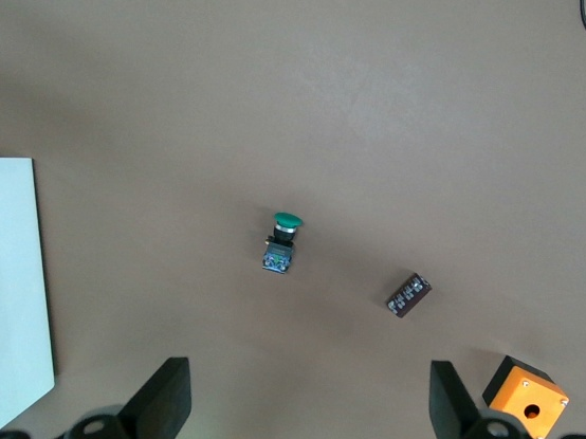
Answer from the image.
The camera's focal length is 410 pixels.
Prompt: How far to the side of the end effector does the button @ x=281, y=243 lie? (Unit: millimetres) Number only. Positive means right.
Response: -66

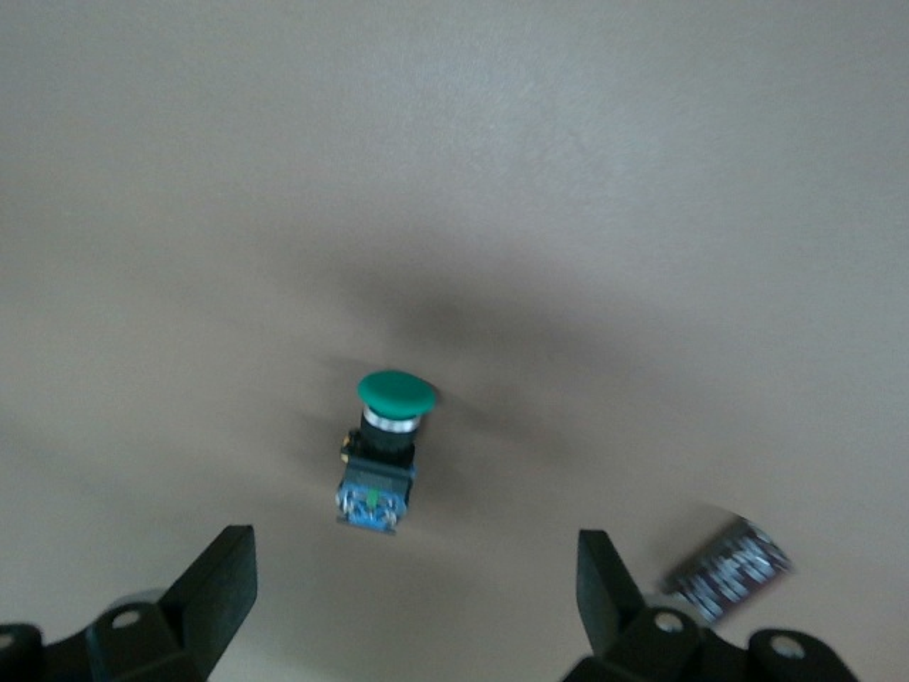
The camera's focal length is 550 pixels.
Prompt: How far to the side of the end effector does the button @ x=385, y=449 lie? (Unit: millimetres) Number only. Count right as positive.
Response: -24

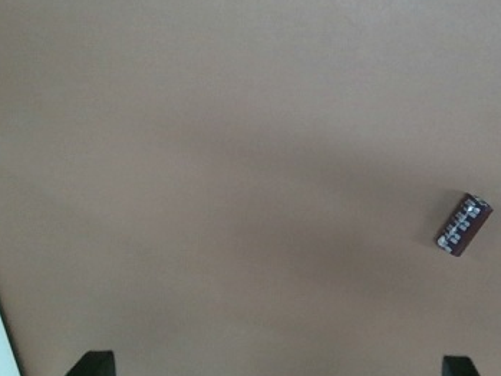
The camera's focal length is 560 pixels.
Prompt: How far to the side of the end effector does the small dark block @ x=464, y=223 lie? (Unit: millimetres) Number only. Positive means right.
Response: 159

